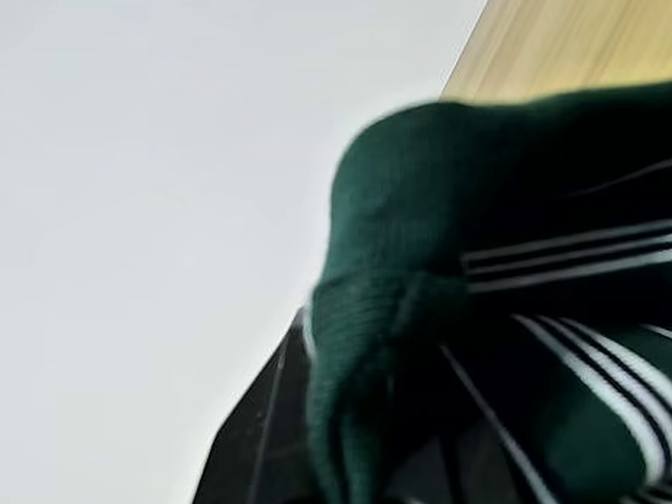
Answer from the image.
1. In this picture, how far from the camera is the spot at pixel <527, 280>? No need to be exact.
0.09 metres
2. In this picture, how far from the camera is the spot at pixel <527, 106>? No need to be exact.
0.08 metres
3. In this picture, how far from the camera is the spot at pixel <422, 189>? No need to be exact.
0.06 metres
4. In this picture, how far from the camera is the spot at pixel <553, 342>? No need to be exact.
0.08 metres
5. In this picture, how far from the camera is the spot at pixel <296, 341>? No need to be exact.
0.07 metres
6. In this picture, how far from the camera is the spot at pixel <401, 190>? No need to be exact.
0.06 metres
